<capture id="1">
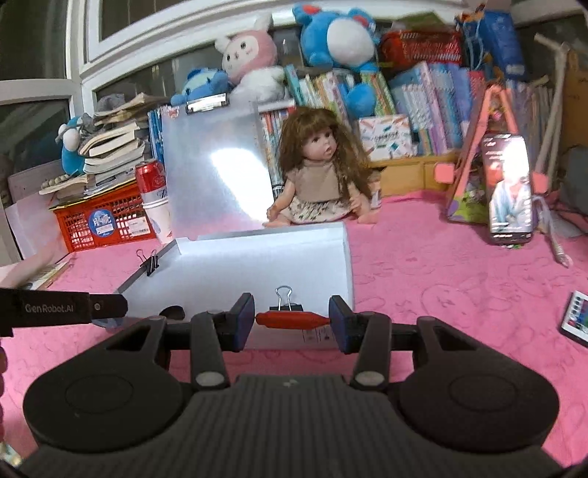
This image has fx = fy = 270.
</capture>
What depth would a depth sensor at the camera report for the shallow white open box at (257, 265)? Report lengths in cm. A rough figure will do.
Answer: It's roughly 39 centimeters from the lens.
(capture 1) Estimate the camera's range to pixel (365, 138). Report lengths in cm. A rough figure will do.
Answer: 56 centimeters.
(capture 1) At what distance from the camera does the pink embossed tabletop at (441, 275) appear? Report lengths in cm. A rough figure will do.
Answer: That's 30 centimeters.
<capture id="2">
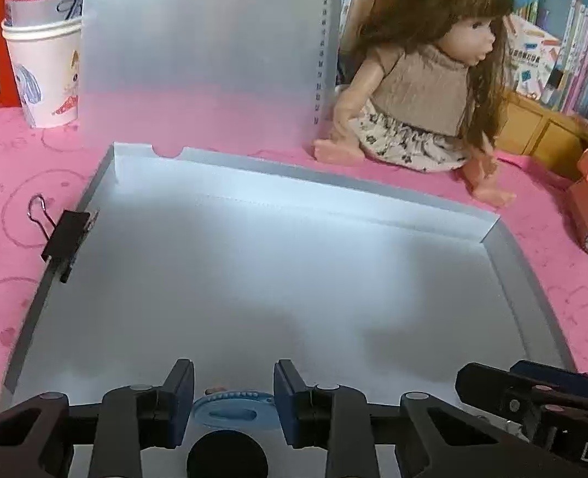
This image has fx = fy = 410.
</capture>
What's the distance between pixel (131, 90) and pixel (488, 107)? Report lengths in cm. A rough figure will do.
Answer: 34 centimeters or so.
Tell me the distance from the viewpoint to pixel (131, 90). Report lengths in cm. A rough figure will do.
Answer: Maybe 30 centimeters.
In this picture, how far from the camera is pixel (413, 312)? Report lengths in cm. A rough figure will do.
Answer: It's roughly 25 centimeters from the lens.
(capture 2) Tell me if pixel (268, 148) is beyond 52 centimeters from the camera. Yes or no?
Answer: No.
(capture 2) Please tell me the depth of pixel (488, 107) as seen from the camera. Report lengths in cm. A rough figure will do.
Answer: 37 centimeters from the camera.
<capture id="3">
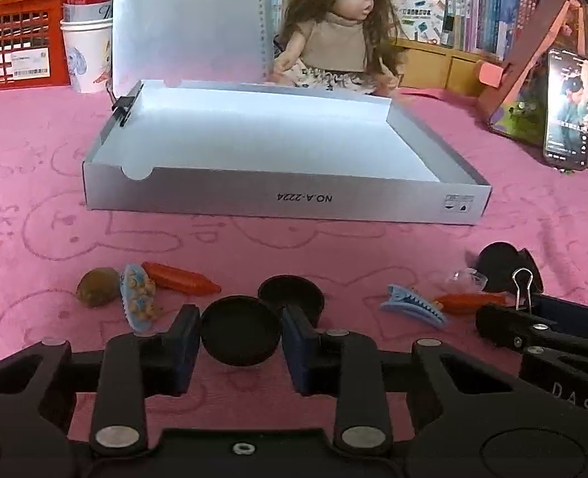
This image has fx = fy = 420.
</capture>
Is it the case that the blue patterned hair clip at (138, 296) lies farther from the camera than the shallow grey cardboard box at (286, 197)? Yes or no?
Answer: No.
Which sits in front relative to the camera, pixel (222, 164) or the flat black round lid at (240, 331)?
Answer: I'd say the flat black round lid at (240, 331).
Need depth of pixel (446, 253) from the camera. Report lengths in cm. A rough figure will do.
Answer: Around 29 centimeters.
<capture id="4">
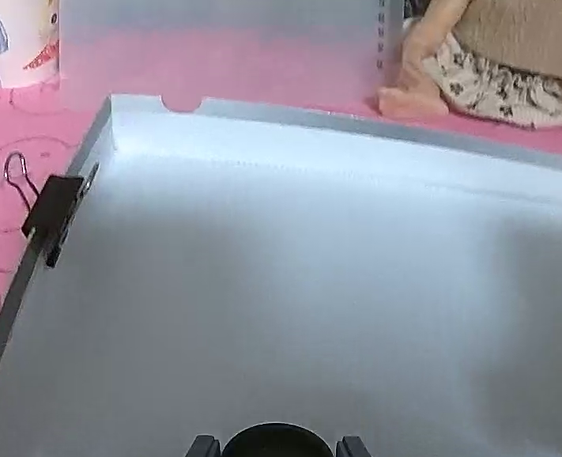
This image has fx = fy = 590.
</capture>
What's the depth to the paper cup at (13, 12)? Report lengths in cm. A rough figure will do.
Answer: Close to 32 centimeters.
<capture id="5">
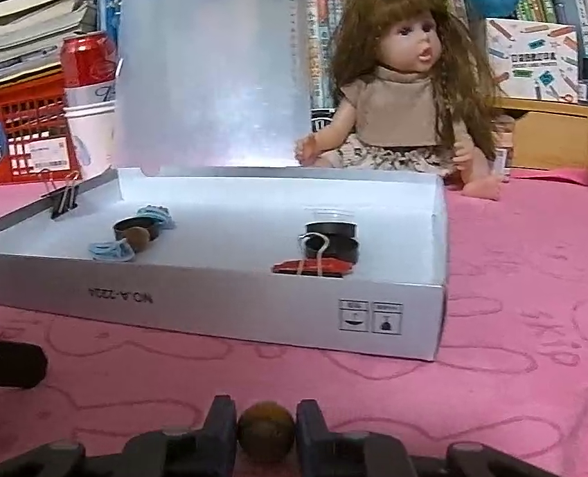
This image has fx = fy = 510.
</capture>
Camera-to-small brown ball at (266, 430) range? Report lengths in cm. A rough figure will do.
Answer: About 13 centimeters.
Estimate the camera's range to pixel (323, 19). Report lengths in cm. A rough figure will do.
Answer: Around 58 centimeters.
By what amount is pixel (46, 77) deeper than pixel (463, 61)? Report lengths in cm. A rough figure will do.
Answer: Around 9 centimeters, I think.
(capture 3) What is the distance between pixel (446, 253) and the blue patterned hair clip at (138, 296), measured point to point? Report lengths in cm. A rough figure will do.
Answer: Just about 21 centimeters.
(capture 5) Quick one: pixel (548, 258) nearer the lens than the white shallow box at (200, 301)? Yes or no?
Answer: No.
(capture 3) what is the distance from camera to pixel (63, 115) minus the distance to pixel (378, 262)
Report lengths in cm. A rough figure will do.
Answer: My estimate is 14 centimeters.
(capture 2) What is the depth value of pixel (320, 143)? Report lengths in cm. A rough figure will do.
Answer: 34 centimeters, roughly.
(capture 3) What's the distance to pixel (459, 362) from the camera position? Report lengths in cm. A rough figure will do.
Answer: About 9 centimeters.
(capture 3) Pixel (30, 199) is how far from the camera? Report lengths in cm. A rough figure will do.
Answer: 26 centimeters.
